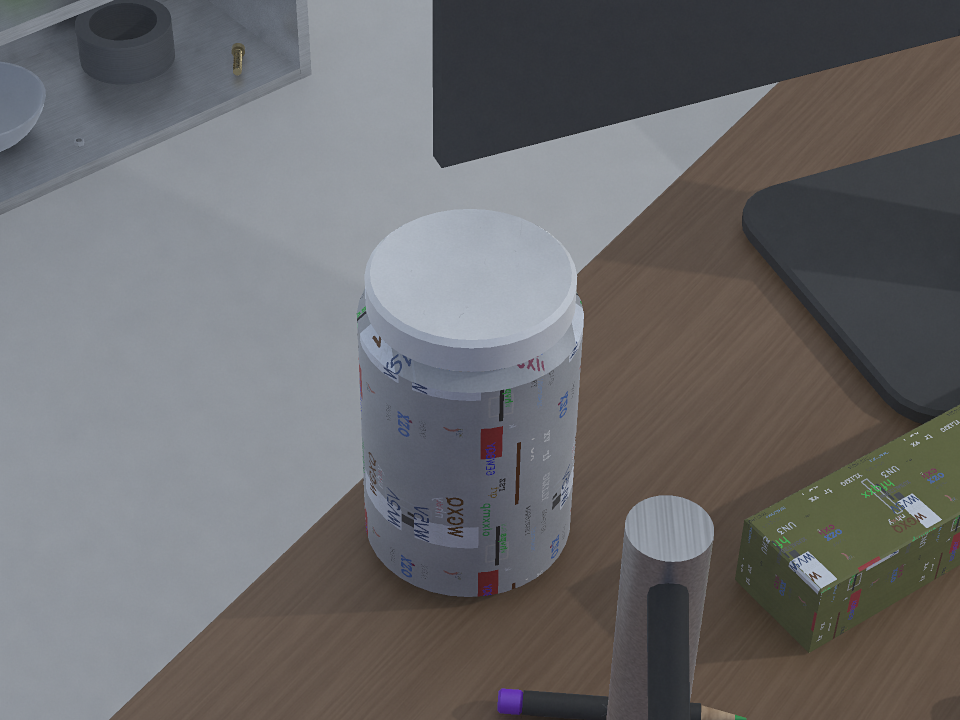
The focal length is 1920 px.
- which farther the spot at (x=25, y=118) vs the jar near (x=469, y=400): the spot at (x=25, y=118)
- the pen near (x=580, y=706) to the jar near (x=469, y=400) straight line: 0.123 m
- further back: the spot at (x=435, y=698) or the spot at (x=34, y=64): the spot at (x=34, y=64)
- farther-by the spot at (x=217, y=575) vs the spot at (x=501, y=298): 0.973 m
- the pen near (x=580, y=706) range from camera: 0.701 m
